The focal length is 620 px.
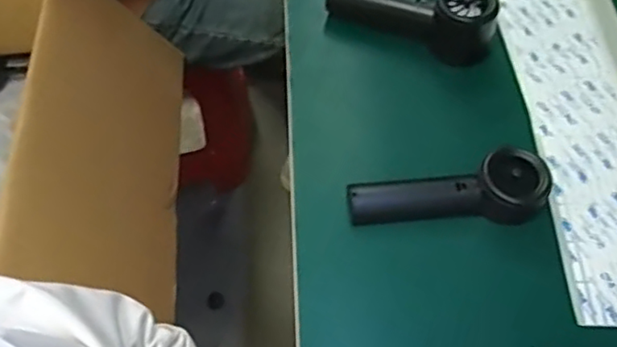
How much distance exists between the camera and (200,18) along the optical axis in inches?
34.50

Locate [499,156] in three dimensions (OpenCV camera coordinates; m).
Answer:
(0.156, -0.013, 0.504)

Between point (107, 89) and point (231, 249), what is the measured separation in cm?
55.3

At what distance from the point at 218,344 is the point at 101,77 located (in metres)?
0.620

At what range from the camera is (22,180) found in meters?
0.621

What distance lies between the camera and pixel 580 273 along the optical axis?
487mm

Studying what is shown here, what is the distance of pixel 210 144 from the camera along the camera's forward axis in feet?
3.998

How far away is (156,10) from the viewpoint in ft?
2.840

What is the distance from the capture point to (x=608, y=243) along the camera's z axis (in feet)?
1.641

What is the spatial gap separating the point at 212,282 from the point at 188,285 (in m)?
0.052

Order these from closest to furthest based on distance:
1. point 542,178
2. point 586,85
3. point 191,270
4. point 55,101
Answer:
point 542,178, point 586,85, point 55,101, point 191,270

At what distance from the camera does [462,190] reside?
19.96 inches

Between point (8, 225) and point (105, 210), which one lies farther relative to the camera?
point (105, 210)

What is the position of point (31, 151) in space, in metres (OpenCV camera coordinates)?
(-0.287, -0.023, 0.640)

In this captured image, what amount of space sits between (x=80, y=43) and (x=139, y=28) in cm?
14.1

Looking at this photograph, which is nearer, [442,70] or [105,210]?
[442,70]

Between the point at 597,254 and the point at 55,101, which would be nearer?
the point at 597,254

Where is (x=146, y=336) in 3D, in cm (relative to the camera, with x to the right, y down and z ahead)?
(-9.5, 9.5, 36.2)

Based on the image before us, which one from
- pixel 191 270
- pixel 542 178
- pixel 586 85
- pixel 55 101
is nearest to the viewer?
pixel 542 178

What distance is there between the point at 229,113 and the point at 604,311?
85.7cm

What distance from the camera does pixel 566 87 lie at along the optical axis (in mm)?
587

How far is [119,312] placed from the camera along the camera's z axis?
360 mm

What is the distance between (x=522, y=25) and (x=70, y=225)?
51.4 cm
